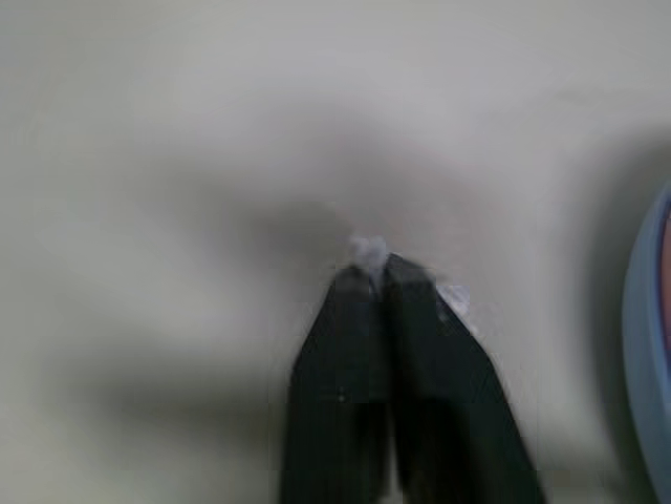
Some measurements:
Q1. Determine whether the spot at pixel <233, 243> is positioned at a distance of less than 2.1 inches from the camera.
1. No
2. Yes
A1. 1

Q2. ok so the spot at pixel <397, 465> and the small white paper scrap located at <367, 249>, which one is further away from the camera in this shot
1. the spot at pixel <397, 465>
2. the small white paper scrap located at <367, 249>
A2. 2

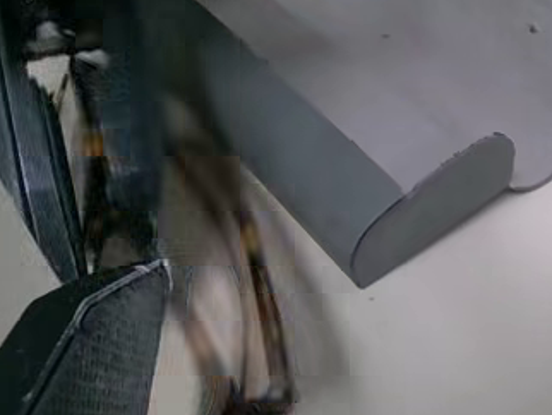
Q3. Determine whether the spot at pixel <115, 59> is positioned at a distance of less than 4 inches from the camera.
1. No
2. Yes
A3. 1

Q4. ok so the spot at pixel <333, 388> and the open grey case located at <453, 52>, which one is further away from the camera in this shot
1. the open grey case located at <453, 52>
2. the spot at pixel <333, 388>
A4. 1

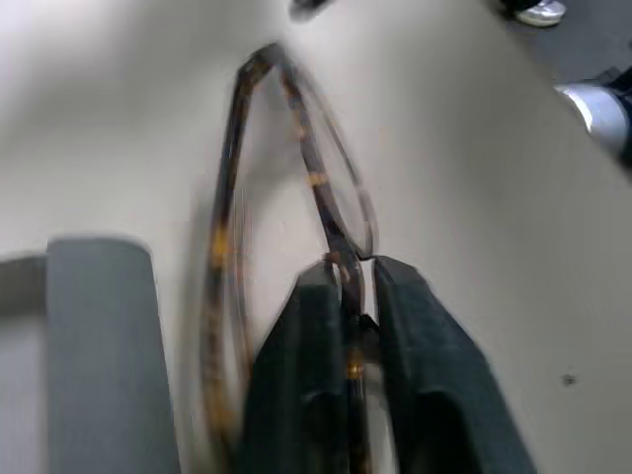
Q5. Determine whether the spot at pixel <384, 117> is positioned at a distance of less than 8.3 inches from the camera.
1. No
2. Yes
A5. 2

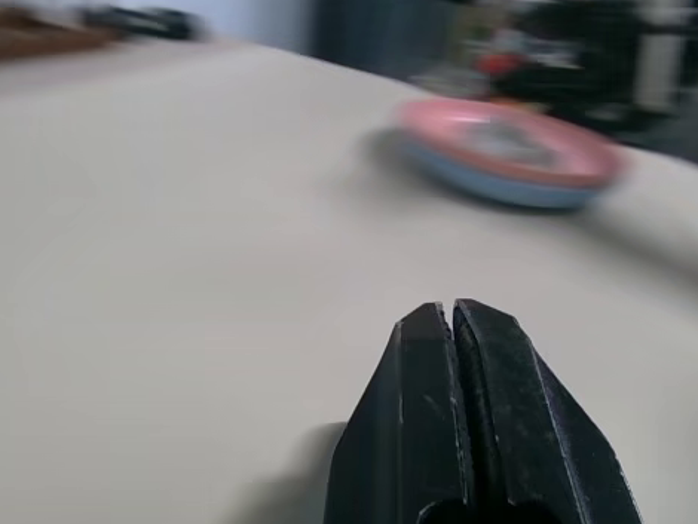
Q6. Determine whether the spot at pixel <345, 469> is positioned at a distance of less than 2 inches from the camera.
1. No
2. Yes
A6. 1

